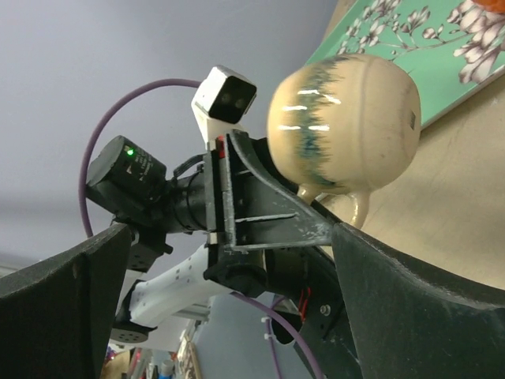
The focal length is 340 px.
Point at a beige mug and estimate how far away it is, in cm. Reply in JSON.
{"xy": [345, 106], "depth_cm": 20.1}
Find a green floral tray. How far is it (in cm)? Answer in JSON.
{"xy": [452, 43], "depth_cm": 37.0}
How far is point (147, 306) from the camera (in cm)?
51.7
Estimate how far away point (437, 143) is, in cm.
35.9
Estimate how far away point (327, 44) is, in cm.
61.6
